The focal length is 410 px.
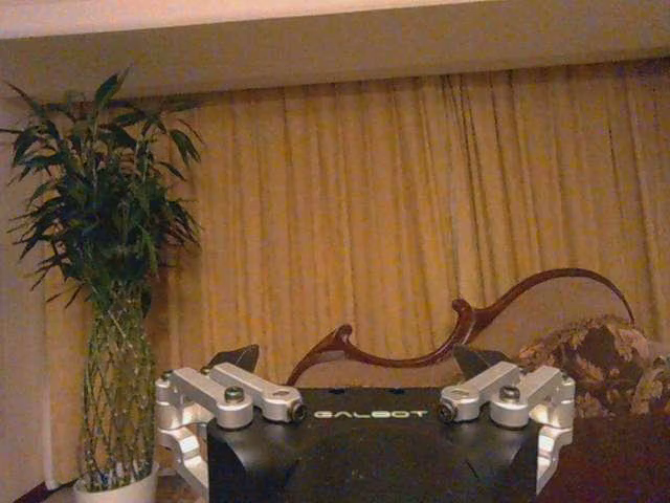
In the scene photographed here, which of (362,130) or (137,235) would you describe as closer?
(137,235)

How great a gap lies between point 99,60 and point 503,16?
196.0cm

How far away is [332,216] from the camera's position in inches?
99.21

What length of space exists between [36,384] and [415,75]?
290.6cm

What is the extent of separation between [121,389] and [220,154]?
144.0cm

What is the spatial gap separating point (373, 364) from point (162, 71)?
6.176 ft

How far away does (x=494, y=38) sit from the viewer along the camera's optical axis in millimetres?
2120

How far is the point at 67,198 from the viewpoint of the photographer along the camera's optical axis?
5.719ft

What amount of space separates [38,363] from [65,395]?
246 mm

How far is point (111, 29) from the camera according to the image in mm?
1792

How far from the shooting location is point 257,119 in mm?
2570

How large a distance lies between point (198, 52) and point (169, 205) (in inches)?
30.85

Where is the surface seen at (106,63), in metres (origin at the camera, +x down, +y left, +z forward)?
(-0.974, 1.163, 2.063)

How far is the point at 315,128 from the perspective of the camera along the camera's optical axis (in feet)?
8.410

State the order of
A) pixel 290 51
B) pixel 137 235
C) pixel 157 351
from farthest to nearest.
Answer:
pixel 157 351
pixel 290 51
pixel 137 235

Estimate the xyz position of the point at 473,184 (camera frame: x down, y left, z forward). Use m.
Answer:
(-0.440, -0.842, 2.529)

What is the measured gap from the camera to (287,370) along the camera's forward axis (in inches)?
97.02

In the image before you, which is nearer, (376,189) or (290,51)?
(290,51)

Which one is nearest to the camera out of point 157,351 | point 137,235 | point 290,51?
point 137,235

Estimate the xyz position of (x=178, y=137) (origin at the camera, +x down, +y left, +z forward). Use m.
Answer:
(-0.599, 0.799, 2.074)

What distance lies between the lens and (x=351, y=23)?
6.164 feet

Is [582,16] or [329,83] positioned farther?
[329,83]

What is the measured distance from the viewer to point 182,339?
8.096 feet
